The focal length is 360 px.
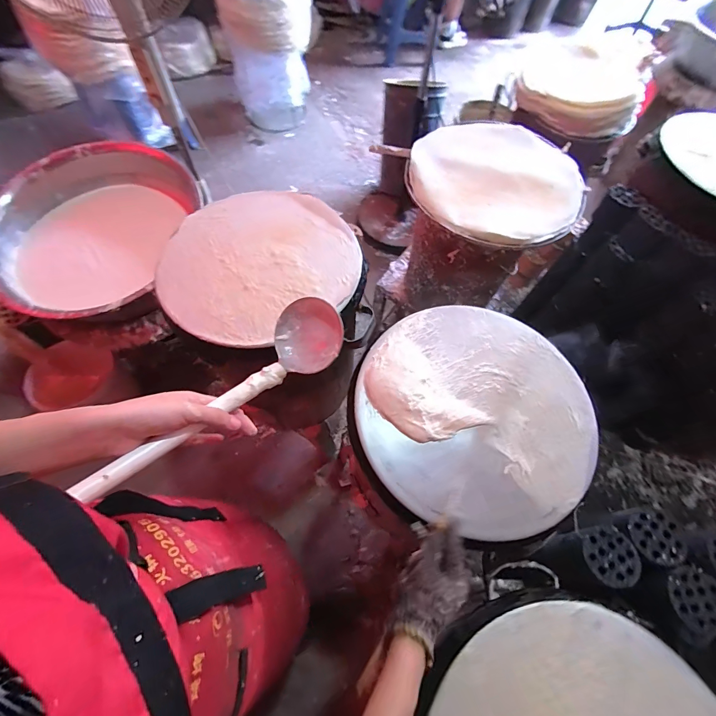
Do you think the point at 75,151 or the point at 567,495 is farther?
the point at 75,151

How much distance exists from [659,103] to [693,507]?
1937mm

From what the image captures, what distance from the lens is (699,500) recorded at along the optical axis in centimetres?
127.2

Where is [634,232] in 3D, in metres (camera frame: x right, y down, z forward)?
(0.772, -0.352, 1.006)

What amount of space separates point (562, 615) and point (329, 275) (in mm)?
611

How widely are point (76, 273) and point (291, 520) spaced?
3.175ft

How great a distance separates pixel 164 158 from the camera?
3.227 ft

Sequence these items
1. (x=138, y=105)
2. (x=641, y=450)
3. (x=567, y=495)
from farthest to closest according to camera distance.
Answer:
1. (x=138, y=105)
2. (x=641, y=450)
3. (x=567, y=495)

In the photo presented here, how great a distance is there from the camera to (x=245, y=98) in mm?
1929

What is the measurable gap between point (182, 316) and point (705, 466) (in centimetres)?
175.7

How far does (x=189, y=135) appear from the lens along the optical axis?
6.612ft

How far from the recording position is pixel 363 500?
0.794 meters

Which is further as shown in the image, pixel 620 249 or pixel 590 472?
pixel 620 249

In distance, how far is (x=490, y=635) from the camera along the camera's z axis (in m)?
0.432

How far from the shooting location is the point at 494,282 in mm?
913

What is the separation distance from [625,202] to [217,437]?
4.021 ft

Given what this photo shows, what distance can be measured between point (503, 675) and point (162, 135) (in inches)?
90.42

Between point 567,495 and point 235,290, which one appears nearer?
point 567,495

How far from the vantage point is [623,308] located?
110.3 cm

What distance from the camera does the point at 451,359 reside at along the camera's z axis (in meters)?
0.606

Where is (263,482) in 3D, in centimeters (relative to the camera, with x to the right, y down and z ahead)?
(-33.4, 44.0, 127.5)

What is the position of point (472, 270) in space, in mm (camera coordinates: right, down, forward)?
(278, -212, 870)

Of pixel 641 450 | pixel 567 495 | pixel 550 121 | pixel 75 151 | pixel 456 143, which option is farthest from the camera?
pixel 641 450
